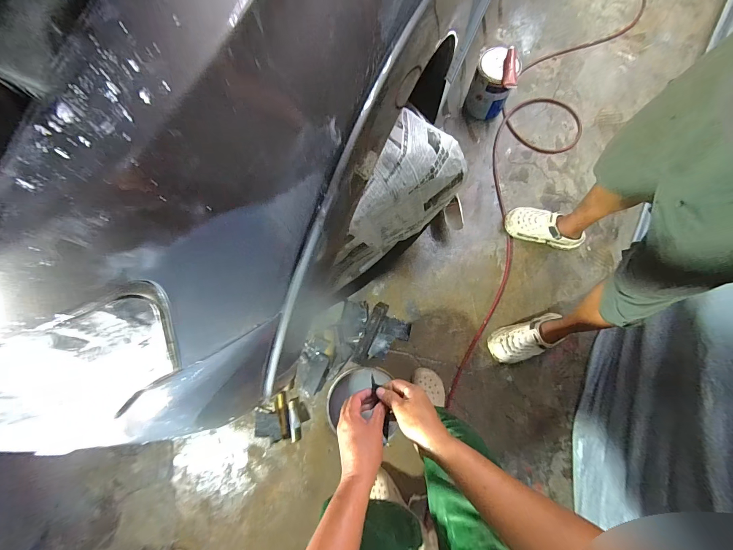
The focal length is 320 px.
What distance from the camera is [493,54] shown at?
132.1 cm

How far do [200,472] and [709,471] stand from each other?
1.518 metres

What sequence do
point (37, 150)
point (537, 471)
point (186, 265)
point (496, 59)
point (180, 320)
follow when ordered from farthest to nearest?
point (496, 59) > point (537, 471) > point (180, 320) > point (186, 265) > point (37, 150)

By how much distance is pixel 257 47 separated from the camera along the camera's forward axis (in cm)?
27.7

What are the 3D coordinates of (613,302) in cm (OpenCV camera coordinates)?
(65.9, 7.2, 85.8)

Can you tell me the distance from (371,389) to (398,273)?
2.542 feet

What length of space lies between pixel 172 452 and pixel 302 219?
4.401ft

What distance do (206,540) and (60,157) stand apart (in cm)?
147.7

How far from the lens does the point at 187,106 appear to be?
0.261 metres

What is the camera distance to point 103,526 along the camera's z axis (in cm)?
122.9

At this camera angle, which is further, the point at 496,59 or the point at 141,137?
the point at 496,59

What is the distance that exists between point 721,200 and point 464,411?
0.932 metres

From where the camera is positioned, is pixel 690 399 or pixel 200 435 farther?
pixel 200 435

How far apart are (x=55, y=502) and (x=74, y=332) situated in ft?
5.207

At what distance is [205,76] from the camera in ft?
0.861

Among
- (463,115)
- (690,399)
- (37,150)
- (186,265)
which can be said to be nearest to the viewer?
(37,150)

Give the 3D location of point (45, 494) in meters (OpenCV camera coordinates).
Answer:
(-1.299, 0.886, 1.303)

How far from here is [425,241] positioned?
133.6 centimetres

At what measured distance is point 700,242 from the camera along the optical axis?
647 mm

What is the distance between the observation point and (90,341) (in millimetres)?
348

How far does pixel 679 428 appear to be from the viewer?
2.717 ft

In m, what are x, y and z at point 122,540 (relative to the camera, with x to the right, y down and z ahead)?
(-0.919, 0.997, 1.212)

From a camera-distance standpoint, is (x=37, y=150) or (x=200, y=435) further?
(x=200, y=435)
